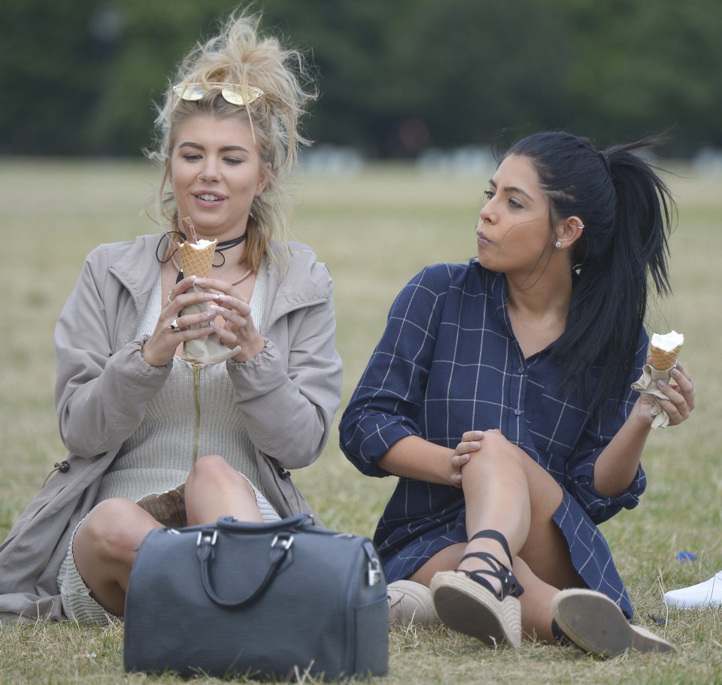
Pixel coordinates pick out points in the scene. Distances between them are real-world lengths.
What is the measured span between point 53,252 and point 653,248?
27.9 metres

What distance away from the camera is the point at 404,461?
765 cm

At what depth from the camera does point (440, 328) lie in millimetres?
8203

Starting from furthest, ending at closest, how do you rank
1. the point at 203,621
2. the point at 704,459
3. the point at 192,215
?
the point at 704,459
the point at 192,215
the point at 203,621

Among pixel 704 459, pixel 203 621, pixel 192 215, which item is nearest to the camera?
pixel 203 621

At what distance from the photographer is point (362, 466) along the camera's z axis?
26.0 feet

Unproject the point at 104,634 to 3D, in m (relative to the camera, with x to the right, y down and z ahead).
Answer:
(-0.77, 0.88, 7.07)

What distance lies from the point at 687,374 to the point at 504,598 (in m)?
1.13

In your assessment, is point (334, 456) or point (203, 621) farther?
point (334, 456)

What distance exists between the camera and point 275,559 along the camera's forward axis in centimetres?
598

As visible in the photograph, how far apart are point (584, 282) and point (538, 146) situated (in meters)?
0.56

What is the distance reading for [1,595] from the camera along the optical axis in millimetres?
7527

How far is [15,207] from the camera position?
171 ft

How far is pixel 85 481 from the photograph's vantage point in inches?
297

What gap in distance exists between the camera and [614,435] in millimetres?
7926

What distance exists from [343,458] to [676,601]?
20.0 ft

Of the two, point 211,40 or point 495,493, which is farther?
point 211,40

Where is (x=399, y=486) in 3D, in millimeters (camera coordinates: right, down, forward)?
(136, 503, 8203)

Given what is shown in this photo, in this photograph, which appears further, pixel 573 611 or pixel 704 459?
pixel 704 459

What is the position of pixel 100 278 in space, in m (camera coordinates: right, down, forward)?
(-0.87, -0.21, 7.86)

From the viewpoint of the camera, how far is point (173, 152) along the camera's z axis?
8.06m

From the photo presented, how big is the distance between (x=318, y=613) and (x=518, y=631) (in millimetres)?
966

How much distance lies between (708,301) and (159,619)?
22.5 m
